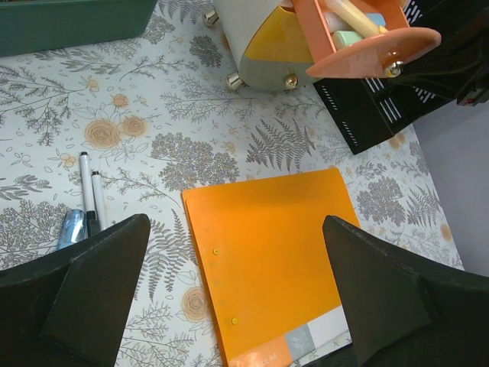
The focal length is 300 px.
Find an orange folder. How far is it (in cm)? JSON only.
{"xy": [257, 229], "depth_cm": 42.5}
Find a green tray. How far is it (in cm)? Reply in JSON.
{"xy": [34, 26], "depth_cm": 31.7}
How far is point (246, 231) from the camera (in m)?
0.42
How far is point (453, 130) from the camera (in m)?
0.71
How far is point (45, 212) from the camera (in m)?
0.31
